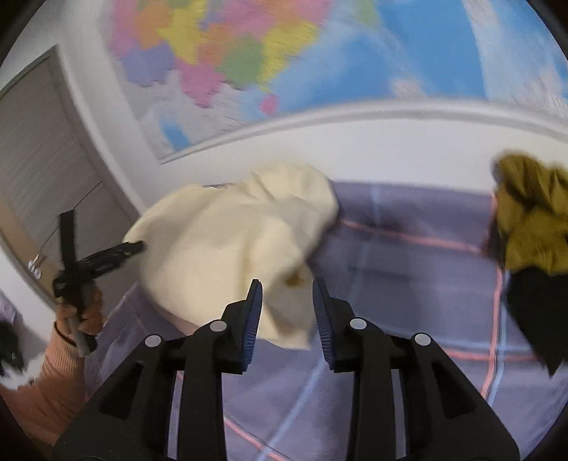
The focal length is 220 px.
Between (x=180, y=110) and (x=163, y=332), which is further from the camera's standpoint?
(x=180, y=110)

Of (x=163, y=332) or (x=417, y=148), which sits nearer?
(x=417, y=148)

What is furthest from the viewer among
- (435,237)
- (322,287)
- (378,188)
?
(378,188)

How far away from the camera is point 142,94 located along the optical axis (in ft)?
1.101

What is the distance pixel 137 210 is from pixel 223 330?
1323 mm

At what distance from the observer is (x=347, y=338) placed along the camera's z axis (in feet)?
0.237

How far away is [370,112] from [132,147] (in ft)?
2.394

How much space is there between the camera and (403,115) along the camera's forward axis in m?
0.172

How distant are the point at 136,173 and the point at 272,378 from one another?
90.9cm

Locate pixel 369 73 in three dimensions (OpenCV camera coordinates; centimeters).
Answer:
(8.1, -15.0, 15.9)

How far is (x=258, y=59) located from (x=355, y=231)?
9.48 inches

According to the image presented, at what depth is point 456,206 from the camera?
0.599 feet

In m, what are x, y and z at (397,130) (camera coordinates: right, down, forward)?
(0.116, -0.102, 0.188)

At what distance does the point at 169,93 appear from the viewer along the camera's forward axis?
302 mm

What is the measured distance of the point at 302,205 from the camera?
0.240 metres

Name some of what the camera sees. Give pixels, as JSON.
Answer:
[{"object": "olive-mustard crumpled garment", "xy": [533, 220]}, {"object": "grey door", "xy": [39, 167]}]

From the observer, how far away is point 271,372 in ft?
0.535

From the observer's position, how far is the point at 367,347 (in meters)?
0.063
